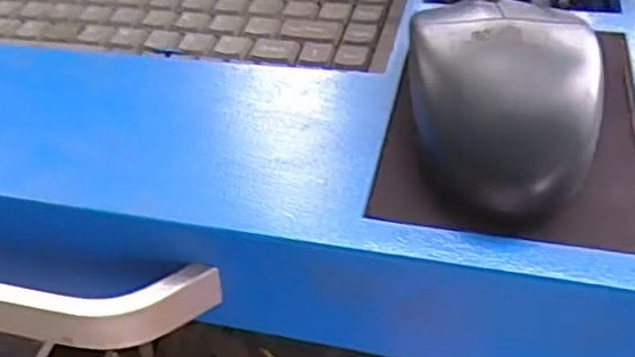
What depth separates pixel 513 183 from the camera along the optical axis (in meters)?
0.22

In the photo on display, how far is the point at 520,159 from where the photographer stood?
21.9cm

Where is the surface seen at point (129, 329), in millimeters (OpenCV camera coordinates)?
(-59, 47, 216)

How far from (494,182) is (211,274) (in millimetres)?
92

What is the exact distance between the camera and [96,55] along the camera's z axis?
0.34 m

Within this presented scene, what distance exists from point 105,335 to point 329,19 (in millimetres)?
206

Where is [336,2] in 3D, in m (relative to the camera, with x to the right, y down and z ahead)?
(0.009, -0.090, 0.372)

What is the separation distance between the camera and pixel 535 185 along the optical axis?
0.22 metres

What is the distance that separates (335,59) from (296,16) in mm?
46

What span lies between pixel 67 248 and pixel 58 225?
1.0cm

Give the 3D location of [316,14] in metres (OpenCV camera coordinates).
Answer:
(-0.001, -0.083, 0.365)

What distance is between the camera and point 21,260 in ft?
0.91

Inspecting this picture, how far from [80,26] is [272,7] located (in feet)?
0.33

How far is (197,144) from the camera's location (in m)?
0.30

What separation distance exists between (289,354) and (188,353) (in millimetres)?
97

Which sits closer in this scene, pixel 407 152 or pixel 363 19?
pixel 407 152

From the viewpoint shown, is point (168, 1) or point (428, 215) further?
point (168, 1)

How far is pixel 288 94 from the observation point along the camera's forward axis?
1.046 feet

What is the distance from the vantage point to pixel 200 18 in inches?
14.45

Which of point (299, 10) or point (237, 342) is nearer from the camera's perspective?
point (299, 10)

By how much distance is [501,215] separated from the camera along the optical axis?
0.22 m

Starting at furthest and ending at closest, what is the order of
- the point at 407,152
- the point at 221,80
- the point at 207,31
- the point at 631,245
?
the point at 207,31, the point at 221,80, the point at 407,152, the point at 631,245

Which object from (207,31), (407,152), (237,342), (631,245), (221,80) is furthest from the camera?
(237,342)
